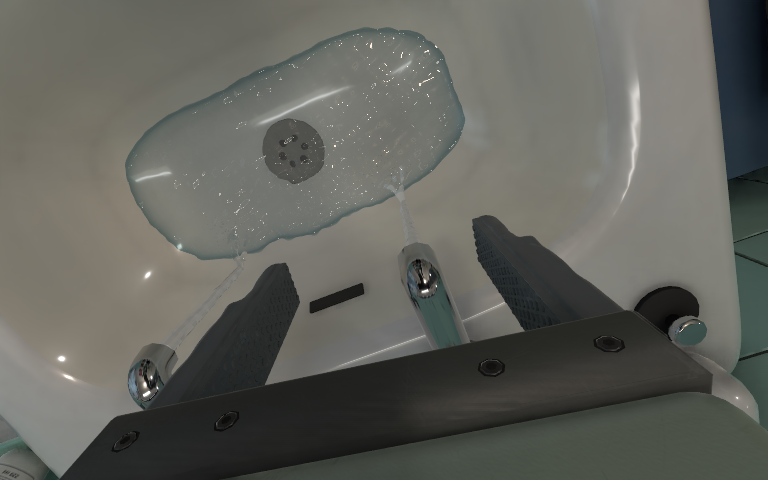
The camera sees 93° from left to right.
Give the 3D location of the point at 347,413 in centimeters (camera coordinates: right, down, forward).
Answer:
(-0.6, 3.0, 6.3)

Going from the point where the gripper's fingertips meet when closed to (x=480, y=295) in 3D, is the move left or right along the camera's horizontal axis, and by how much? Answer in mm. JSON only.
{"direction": "right", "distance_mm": 70}

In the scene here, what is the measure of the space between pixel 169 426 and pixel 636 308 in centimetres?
28.5

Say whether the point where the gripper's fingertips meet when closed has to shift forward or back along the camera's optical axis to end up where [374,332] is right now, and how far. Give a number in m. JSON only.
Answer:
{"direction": "forward", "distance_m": 0.087}

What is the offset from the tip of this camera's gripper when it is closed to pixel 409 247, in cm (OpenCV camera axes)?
(1.5, -0.7, 1.7)

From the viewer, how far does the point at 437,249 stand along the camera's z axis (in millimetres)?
305

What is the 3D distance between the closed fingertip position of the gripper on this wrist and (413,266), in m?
0.017

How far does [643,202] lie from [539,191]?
65 mm

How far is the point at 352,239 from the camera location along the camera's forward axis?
352mm

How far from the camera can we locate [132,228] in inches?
13.88

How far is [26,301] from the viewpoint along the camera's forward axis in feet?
0.917

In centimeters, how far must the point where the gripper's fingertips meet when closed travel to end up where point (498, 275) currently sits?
6.1

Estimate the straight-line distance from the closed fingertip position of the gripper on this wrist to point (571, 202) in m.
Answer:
0.149

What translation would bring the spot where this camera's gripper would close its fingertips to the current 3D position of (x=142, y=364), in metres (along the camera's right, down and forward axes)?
(-0.141, 0.062, 0.027)

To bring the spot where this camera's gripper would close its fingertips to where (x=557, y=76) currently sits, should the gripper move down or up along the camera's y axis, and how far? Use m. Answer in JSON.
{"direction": "up", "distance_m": 0.120}

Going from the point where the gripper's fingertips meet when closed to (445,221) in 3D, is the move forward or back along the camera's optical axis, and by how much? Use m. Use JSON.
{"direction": "forward", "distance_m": 0.136}

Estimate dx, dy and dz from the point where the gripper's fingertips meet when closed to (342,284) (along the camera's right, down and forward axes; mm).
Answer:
(-36, 28, 135)

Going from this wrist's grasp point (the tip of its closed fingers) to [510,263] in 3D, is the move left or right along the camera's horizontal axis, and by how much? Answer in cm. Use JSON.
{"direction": "right", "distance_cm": 4.4}

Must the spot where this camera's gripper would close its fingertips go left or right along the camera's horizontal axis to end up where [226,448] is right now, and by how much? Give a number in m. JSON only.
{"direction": "left", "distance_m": 0.026}
